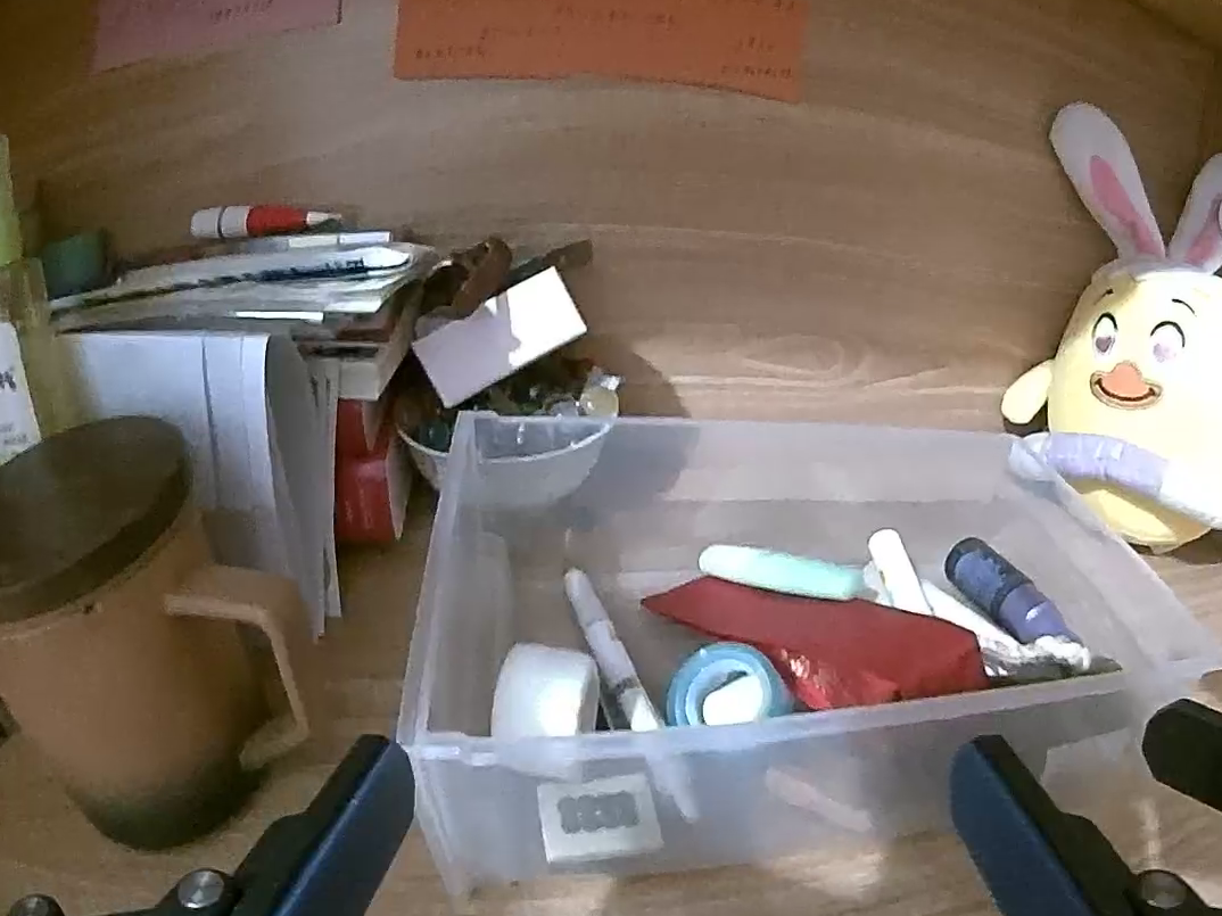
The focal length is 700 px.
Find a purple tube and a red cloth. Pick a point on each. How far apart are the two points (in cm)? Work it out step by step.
Purple tube: at (976, 567), depth ≈ 30.2 cm
Red cloth: at (843, 654), depth ≈ 22.7 cm
Gap across the image ≈ 8.6 cm
Depth gap = 30.2 - 22.7 = 7.5 cm
Total distance = sqrt(gap across the image^2 + depth gap^2) = sqrt(8.6^2 + 7.5^2) = 11.4 cm
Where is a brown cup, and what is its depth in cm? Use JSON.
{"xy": [98, 612], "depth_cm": 12.4}
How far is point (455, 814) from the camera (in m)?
0.154
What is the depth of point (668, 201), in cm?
33.6
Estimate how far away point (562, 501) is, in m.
0.291
